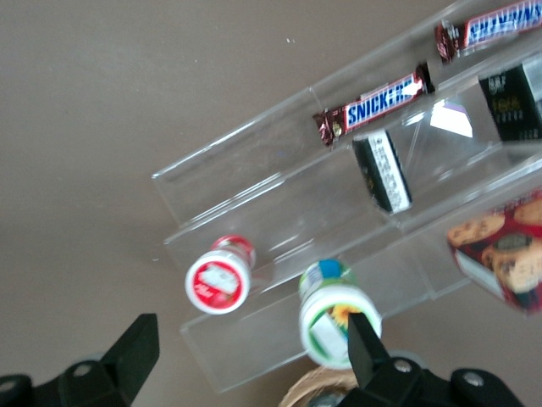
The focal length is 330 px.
What's the depth of the green gum at [336, 315] in this frame in mm? Just the number.
Answer:
217
From the camera's point of view, which is nearer: the spot at pixel [231, 27] or the spot at pixel [490, 194]?
Answer:
spot at pixel [490, 194]
How far does the camera sit from the spot at pixel [148, 212] in mm? Just the number.
Answer:
455
How far from the camera would you say the spot at pixel [185, 389] is in mm? Just the number.
Answer:
491
